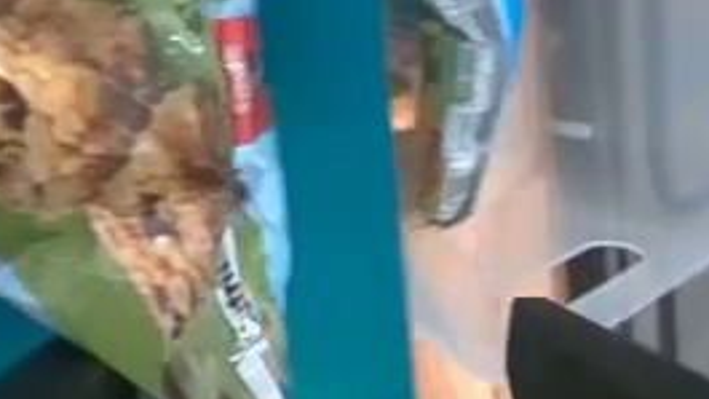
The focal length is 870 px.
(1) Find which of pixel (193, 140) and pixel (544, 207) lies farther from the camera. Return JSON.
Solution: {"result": "pixel (544, 207)"}
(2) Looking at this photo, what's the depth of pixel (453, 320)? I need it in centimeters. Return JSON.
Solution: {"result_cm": 32.5}
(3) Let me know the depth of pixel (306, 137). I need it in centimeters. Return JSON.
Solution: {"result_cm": 21.8}
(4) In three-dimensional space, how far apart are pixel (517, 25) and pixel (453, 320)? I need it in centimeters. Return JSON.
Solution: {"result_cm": 11.6}
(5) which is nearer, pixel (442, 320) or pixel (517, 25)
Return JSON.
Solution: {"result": "pixel (517, 25)"}
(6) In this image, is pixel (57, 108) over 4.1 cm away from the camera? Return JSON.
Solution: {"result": true}
